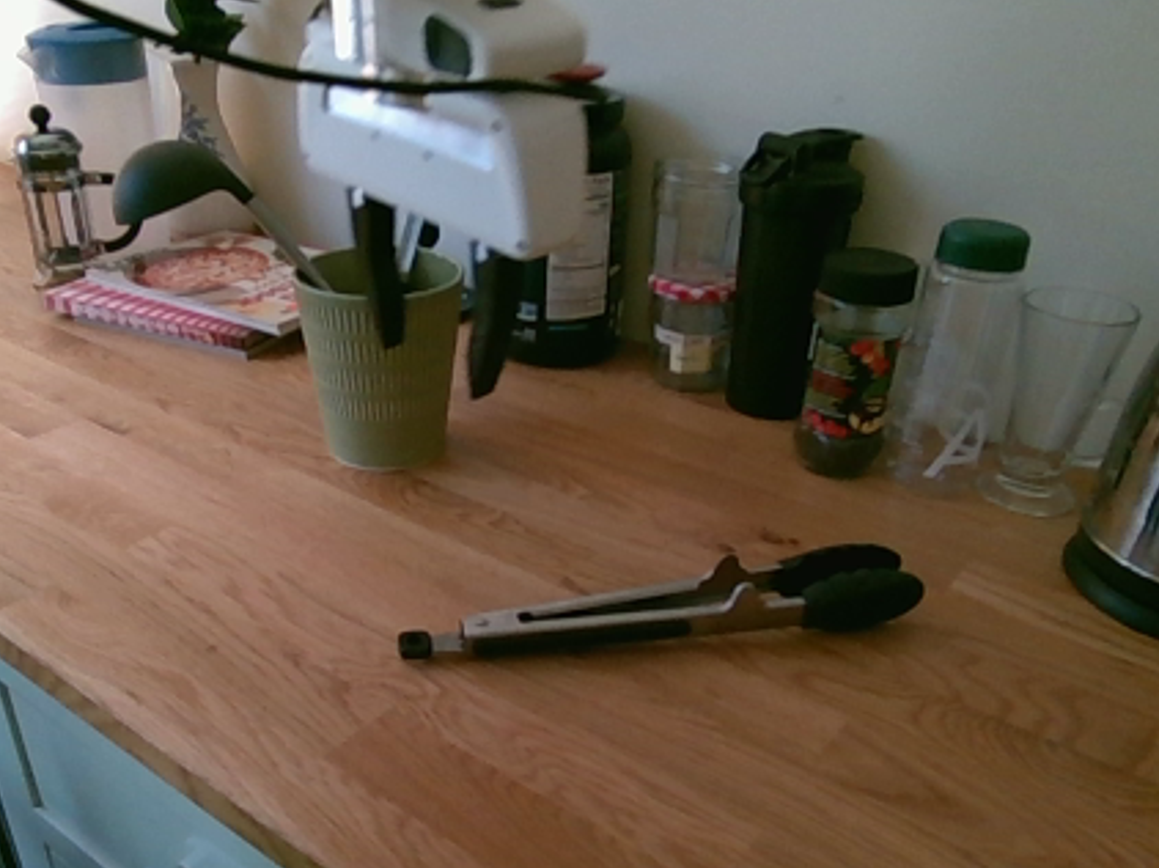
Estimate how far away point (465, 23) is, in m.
0.473
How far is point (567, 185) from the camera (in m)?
0.510
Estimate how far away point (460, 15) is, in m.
0.476
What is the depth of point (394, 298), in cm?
65.0
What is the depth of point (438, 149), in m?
0.537
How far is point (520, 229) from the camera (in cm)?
50.9
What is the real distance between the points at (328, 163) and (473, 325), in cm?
13.7
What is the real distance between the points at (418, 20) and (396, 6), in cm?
1.3
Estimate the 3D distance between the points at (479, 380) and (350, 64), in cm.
17.8
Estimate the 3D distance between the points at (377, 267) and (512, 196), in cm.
15.1
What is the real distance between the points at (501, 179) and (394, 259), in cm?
14.4
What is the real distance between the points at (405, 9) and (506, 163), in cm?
8.2
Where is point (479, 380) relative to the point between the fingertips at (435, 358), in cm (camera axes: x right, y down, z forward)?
2.6, 1.8, -3.7
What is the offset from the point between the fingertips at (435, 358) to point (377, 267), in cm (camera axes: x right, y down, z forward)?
-3.4, -5.2, -0.7
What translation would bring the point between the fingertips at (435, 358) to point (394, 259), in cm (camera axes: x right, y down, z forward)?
-2.4, -5.8, -0.2
